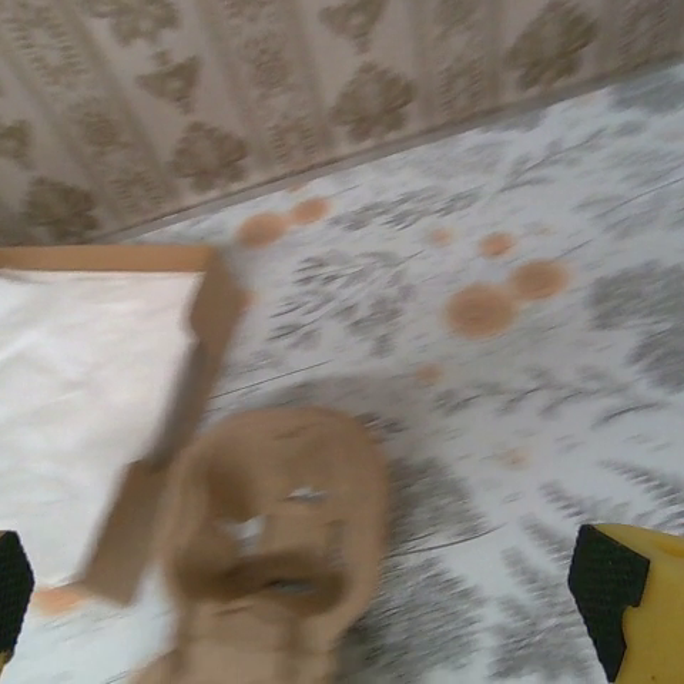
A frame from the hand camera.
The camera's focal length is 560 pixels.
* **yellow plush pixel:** no yellow plush visible
